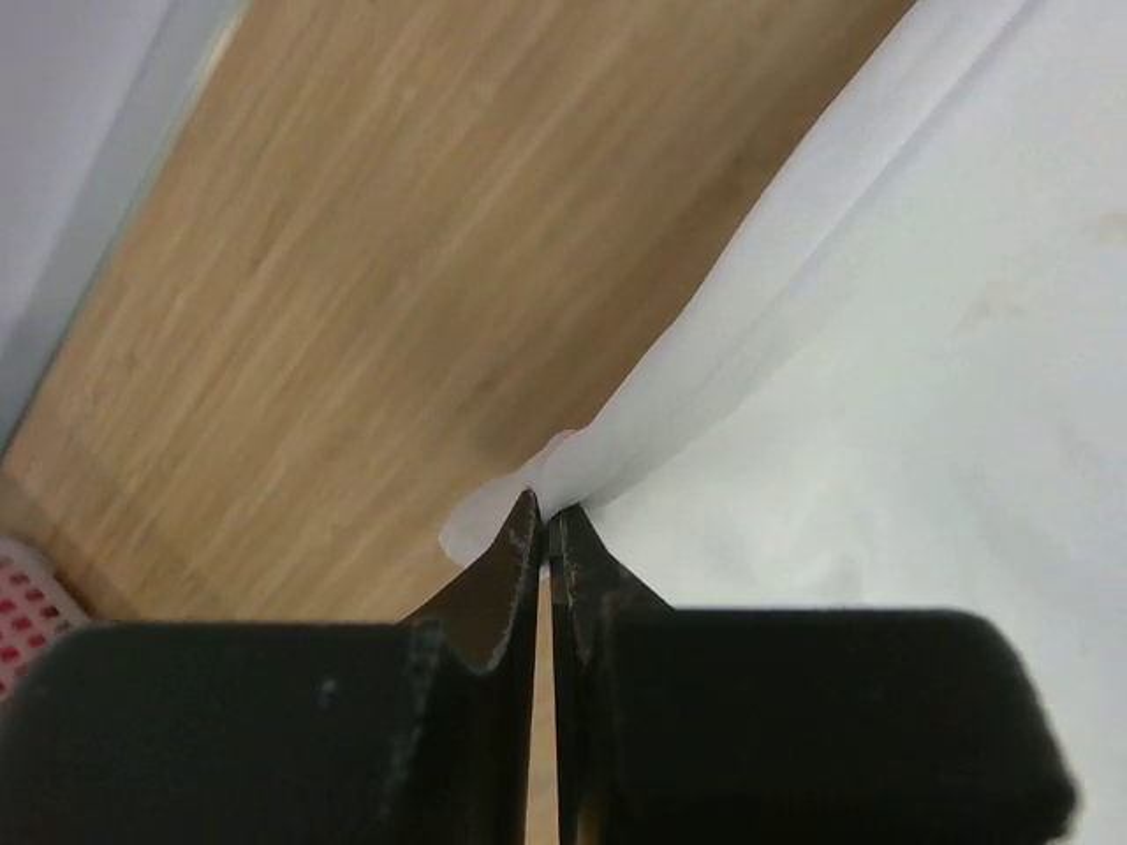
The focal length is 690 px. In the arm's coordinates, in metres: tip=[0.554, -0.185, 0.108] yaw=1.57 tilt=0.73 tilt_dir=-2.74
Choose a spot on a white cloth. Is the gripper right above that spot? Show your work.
White cloth: at (877, 414)
Where the gripper would land: (634, 431)
Error right in the image ~ 0.072 m
Error up in the image ~ 0.011 m
Image right, in the arm's axes = (cos(yaw), sin(yaw)) = (cos(1.57), sin(1.57)) = (0.001, 1.000)
Image up, in the arm's axes = (-sin(yaw), cos(yaw)) = (-1.000, 0.001)
Move = error right * image right + error up * image up = 0.072 * (0.001, 1.000) + 0.011 * (-1.000, 0.001) = (-0.011, 0.072) m
New position = tip + move = (0.554, -0.185) + (-0.011, 0.072) = (0.543, -0.113) m
Length of the move = sqrt((-0.011)**2 + 0.072**2) = 0.073 m
Lined up (within 0.02 m)? 0.073 >= 0.02, so no
